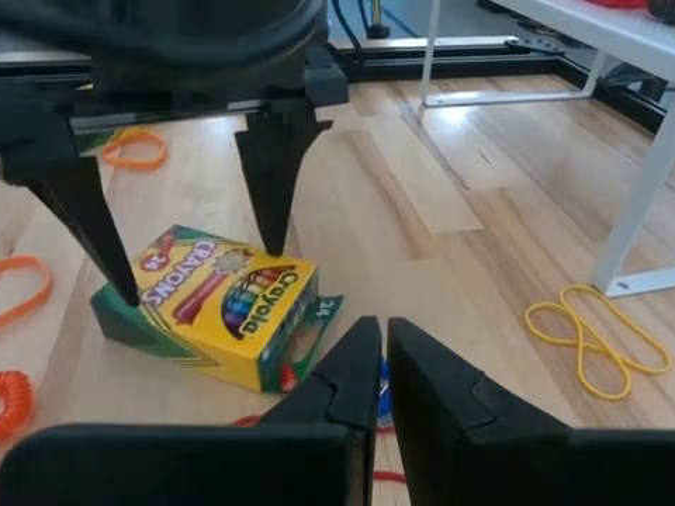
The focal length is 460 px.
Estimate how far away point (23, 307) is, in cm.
25.4
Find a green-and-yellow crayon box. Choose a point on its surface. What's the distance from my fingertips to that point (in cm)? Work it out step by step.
Where the fingertips would meet: pixel (391, 333), depth ≈ 10.9 cm
Green-and-yellow crayon box: pixel (227, 295), depth ≈ 23.3 cm
Ahead = object depth - fingertip depth = 23.3 - 10.9 = 12.4 cm
Right of the fingertips ≈ -7.2 cm
Down from the fingertips ≈ 0.2 cm
Total distance = sqrt(ahead^2 + right^2 + down^2) = sqrt(12.4^2 + (-7.2)^2 + 0.2^2) = 14.3 cm
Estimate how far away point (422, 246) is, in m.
0.31
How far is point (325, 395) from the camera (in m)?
0.07
